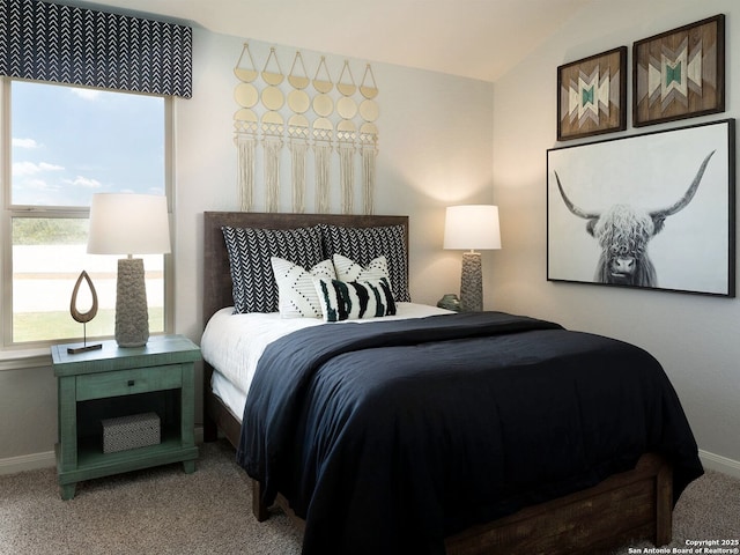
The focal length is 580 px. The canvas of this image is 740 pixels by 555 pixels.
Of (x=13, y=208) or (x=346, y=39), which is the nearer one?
(x=13, y=208)

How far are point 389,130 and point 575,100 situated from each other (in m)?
1.21

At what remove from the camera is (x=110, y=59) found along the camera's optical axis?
300cm

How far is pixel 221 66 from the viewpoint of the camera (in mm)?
3367

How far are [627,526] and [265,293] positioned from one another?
2009 mm

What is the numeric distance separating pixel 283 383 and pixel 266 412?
0.15 m

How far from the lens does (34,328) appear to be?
9.86 feet

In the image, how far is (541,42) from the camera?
3938 millimetres

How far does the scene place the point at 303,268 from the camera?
319cm

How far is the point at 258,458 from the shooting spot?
2.09 m

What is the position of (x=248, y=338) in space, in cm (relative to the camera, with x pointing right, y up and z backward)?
(-55, -27, -263)

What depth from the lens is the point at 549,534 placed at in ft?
6.37

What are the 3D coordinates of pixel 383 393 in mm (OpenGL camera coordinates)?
(38, -334, -1672)

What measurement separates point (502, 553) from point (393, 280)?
2020 millimetres

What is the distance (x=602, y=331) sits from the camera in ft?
11.9

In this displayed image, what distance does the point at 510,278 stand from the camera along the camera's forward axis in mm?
4332

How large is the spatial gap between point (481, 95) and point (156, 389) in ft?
10.1

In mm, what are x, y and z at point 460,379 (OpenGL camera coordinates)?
(278, -314, -1786)

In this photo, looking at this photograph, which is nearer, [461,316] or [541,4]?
[461,316]

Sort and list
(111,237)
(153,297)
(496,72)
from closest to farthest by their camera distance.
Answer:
(111,237), (153,297), (496,72)

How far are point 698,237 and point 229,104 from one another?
268 cm

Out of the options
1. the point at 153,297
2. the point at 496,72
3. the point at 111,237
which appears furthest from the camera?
the point at 496,72

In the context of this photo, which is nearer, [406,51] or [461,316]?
[461,316]
